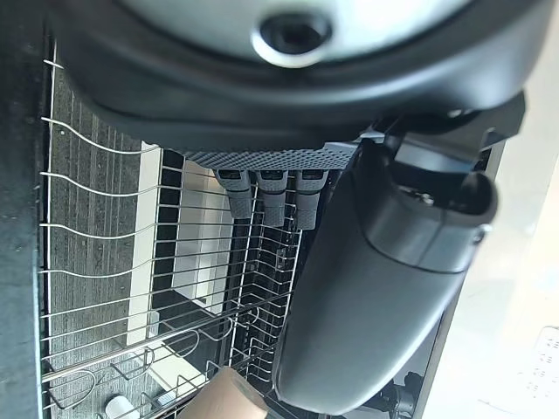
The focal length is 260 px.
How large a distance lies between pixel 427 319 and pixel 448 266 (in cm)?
1.7

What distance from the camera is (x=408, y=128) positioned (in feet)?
0.189

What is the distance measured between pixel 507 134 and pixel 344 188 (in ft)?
0.127

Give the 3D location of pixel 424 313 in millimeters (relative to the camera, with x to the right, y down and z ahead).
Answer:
(33, 23, 66)

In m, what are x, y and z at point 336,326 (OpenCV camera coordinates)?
(0.012, 0.029, 0.073)

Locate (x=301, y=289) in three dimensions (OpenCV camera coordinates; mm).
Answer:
(3, 21, 80)

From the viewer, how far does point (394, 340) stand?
7.1cm

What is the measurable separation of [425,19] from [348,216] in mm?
40

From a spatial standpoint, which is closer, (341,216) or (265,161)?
(341,216)

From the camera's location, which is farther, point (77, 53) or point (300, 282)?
point (300, 282)

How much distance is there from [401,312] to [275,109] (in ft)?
0.184

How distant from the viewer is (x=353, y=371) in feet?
0.256

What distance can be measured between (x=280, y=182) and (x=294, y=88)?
112mm

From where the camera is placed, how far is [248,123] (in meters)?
0.058

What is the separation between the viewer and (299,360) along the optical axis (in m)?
0.082

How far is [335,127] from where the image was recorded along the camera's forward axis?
61 millimetres

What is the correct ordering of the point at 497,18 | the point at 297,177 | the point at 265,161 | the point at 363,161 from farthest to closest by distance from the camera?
the point at 297,177
the point at 265,161
the point at 363,161
the point at 497,18

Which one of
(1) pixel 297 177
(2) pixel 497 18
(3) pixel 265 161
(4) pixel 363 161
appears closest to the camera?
(2) pixel 497 18

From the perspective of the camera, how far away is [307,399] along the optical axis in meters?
0.086

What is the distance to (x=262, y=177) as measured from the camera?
6.23 inches

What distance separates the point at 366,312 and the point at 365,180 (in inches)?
1.33

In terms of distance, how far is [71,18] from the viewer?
0.042m

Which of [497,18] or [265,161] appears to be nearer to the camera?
[497,18]
